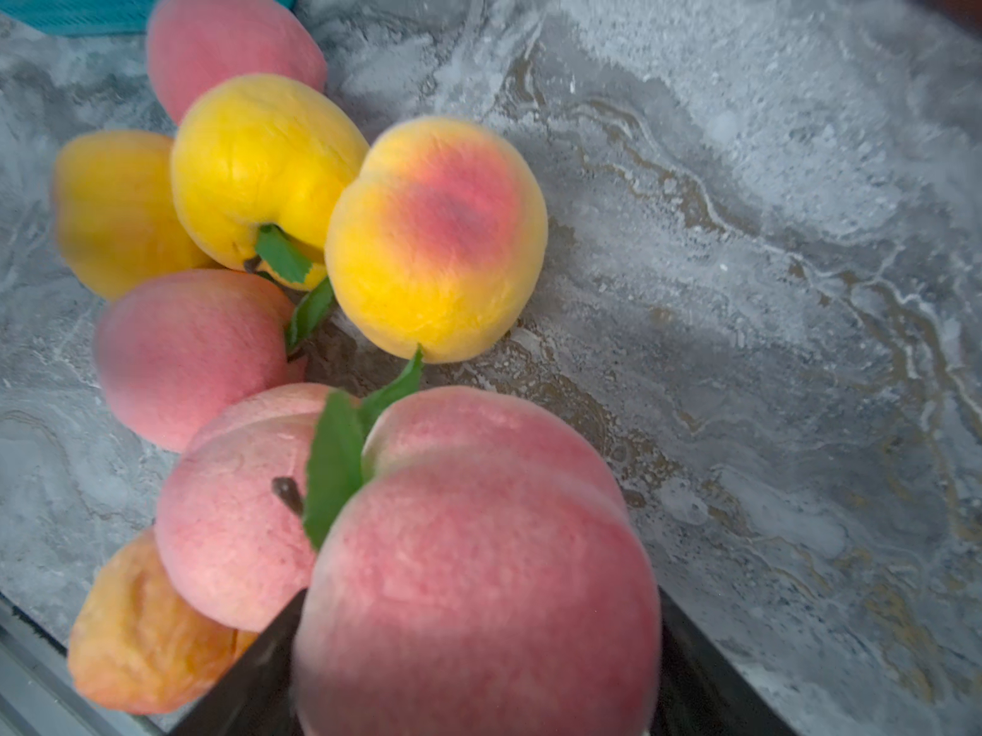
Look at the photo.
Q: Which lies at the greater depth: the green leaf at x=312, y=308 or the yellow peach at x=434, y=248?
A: green leaf
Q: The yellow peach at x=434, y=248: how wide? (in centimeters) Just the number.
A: 7
